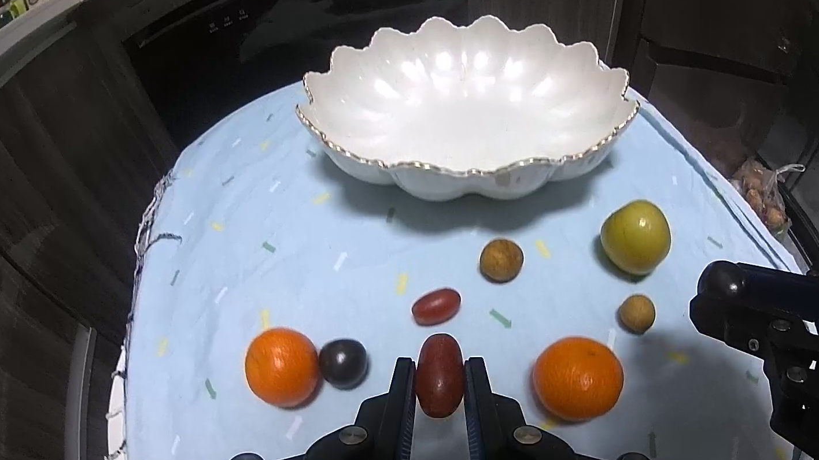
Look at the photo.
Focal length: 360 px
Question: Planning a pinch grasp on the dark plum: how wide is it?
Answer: roughly 27 millimeters

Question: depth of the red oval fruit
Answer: roughly 111 millimeters

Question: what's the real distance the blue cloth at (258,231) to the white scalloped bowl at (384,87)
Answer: roughly 196 millimeters

